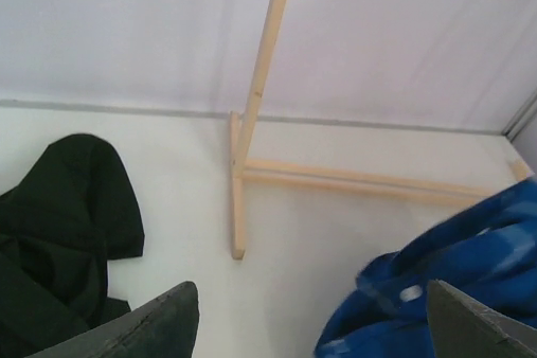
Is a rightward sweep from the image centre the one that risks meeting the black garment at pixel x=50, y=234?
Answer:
no
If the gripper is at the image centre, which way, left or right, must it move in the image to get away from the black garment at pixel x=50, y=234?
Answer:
right
